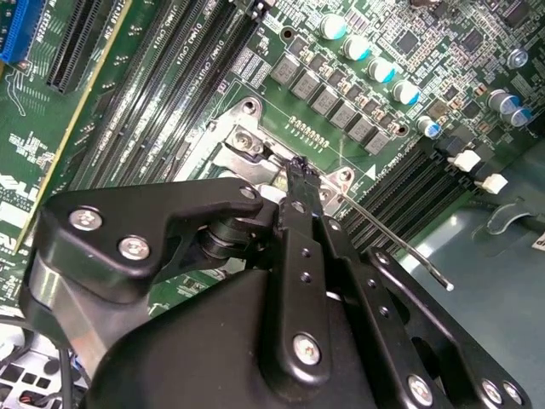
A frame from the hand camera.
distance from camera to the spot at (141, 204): 3.2 in
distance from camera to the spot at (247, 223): 4.3 in
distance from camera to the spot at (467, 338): 3.8 in
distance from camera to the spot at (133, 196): 3.3 in
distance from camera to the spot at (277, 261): 3.5 in
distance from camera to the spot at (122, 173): 6.2 in
